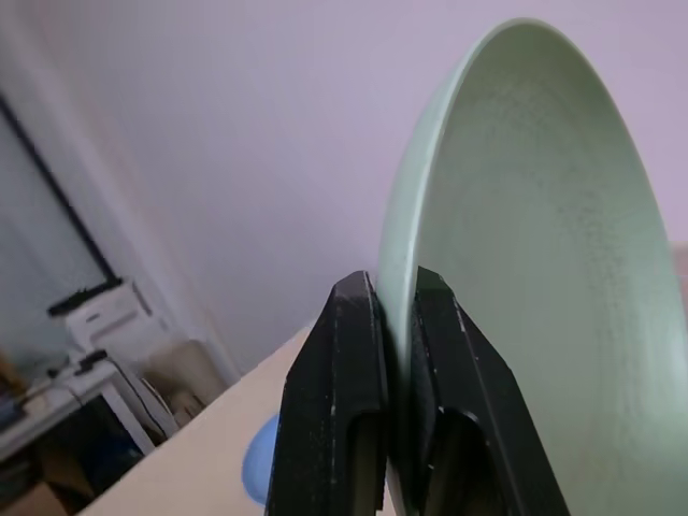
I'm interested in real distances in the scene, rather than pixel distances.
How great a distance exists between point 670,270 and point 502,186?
0.111 meters

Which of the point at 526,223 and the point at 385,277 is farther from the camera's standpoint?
the point at 526,223

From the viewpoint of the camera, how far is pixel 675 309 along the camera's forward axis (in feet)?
0.598

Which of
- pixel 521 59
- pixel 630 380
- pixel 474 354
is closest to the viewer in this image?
pixel 474 354

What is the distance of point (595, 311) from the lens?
185mm

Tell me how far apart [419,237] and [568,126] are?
12.1 centimetres

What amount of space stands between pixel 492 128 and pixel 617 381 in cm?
12.7

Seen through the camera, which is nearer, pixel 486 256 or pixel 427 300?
pixel 427 300

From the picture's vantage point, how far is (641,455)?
16.1 centimetres

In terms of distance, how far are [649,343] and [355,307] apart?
17.8cm

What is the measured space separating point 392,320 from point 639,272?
176 millimetres

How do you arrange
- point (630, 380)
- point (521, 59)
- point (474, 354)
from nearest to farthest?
point (474, 354)
point (521, 59)
point (630, 380)

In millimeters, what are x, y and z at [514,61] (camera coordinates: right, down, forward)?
(51, -57, 123)

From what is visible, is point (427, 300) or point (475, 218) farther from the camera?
point (475, 218)

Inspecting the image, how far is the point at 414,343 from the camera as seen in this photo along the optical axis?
0.069 meters

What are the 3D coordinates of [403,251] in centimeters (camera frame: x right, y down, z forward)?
(1.1, -0.1, 7.4)

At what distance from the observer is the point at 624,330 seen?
186mm

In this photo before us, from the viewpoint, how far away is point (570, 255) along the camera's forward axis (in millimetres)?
177

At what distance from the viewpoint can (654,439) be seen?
0.541 feet

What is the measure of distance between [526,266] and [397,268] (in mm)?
99

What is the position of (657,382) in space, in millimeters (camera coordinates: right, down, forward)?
(134, 52, 176)

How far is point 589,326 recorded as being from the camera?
0.597 ft

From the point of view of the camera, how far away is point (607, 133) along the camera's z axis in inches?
6.69
